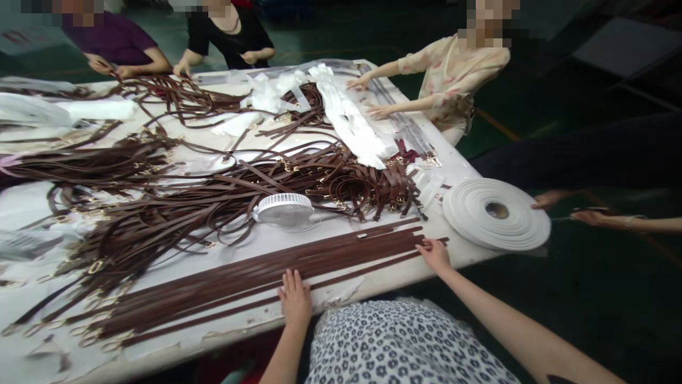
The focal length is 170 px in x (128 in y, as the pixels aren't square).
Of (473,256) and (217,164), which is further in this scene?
(217,164)

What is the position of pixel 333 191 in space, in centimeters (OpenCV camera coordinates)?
(-5.4, -0.9, 64.9)

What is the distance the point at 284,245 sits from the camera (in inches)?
24.77

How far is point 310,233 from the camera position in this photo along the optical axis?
646mm

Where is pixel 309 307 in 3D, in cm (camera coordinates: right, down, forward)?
(-10.7, 42.6, 47.1)

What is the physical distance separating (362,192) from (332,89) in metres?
0.947

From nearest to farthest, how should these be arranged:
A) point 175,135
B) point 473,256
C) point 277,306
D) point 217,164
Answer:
point 277,306, point 473,256, point 217,164, point 175,135

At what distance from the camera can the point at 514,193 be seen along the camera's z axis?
73.9 cm

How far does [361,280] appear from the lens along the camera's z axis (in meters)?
0.543

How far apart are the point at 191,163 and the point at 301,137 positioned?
21.66 inches

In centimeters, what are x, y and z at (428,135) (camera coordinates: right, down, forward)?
(44.2, -42.0, 92.5)

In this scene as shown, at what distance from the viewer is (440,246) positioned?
54.1 centimetres

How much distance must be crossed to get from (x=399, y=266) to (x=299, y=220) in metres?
0.398

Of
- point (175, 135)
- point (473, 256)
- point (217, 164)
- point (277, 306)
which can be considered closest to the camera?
point (277, 306)

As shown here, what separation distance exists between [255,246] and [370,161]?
2.100 ft

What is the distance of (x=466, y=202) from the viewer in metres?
0.674

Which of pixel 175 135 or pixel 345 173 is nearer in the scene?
pixel 345 173

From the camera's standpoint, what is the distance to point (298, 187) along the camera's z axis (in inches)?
26.27

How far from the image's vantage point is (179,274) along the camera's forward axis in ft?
1.753

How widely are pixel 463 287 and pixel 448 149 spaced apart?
2.707ft

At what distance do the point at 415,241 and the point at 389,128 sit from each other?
799 mm

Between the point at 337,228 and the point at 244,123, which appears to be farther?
the point at 244,123

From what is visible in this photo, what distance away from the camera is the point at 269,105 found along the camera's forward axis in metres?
0.957
